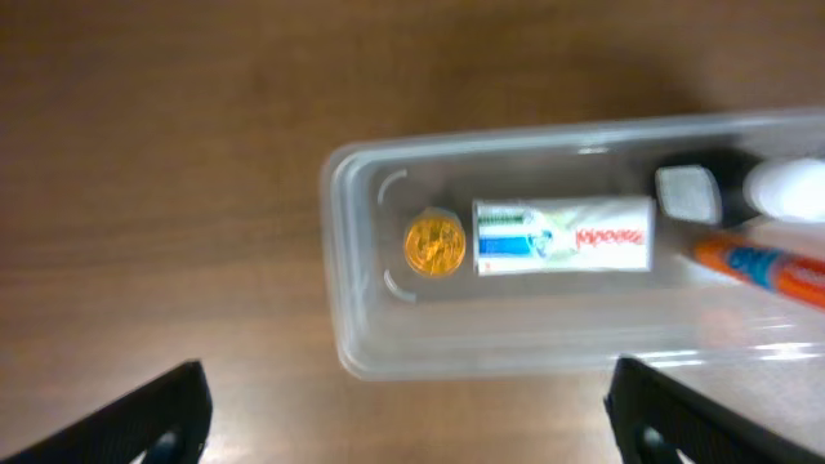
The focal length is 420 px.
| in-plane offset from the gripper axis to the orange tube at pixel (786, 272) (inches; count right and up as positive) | (8.6, -2.2) |
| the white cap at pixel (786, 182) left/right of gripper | right |
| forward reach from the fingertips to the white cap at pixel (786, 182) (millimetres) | 133 |
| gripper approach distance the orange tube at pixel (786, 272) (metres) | 0.138 |
